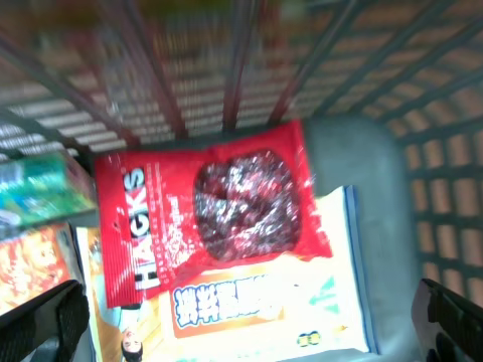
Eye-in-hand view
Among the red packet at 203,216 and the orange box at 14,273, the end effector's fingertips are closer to the red packet.
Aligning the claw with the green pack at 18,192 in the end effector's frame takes 148 mm to the left and 26 mm down.
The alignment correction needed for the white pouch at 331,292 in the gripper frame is 68 mm to the right and 128 mm down.
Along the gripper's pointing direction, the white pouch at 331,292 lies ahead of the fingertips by 132 mm.
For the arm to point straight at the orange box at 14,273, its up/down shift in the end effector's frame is 86 mm down.
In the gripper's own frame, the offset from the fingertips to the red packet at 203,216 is 36 mm to the left, 64 mm down and 145 mm forward.
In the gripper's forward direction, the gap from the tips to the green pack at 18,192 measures 113 mm.
